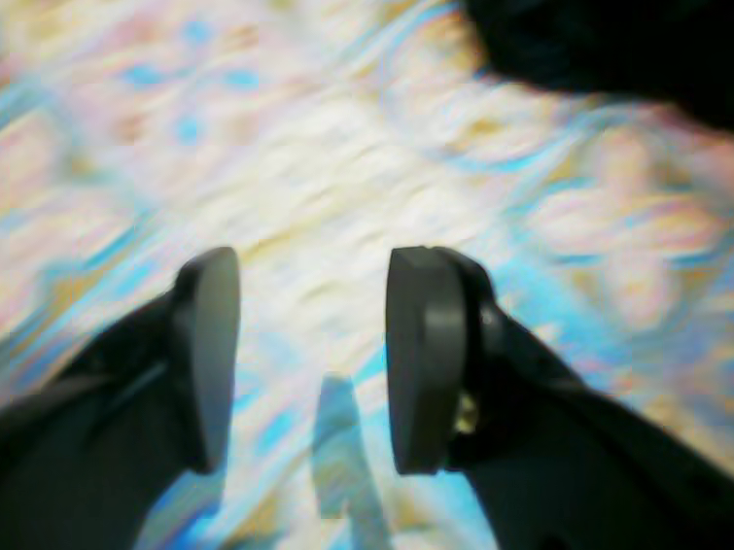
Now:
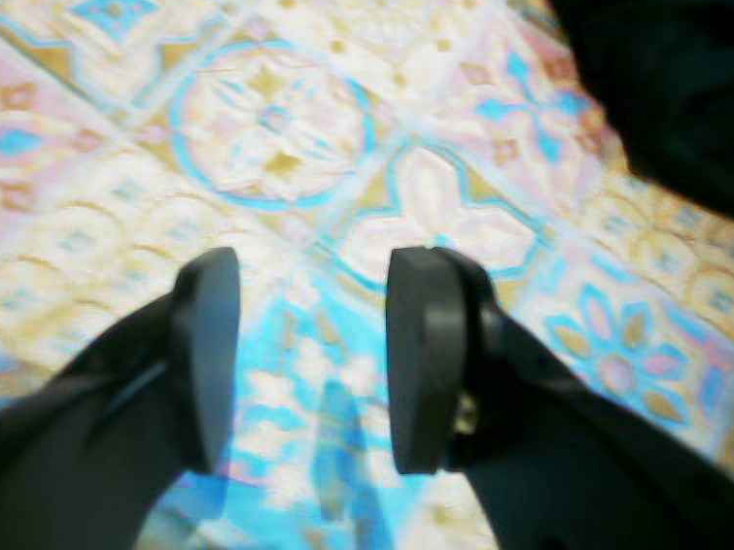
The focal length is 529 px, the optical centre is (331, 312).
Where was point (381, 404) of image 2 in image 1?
hidden
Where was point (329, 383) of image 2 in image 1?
hidden
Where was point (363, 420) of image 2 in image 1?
hidden
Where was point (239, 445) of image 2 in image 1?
hidden
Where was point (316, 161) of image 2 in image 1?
[510, 132]
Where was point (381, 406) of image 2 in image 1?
hidden
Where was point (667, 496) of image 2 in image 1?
on the gripper
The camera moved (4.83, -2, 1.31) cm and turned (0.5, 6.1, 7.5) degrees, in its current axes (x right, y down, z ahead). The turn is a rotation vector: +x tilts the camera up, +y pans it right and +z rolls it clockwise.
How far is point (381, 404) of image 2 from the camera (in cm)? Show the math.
In image 1: hidden, so can't triangulate
Depth ~ 19.4 cm
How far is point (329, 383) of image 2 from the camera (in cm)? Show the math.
In image 1: hidden, so can't triangulate
Depth ~ 19.4 cm
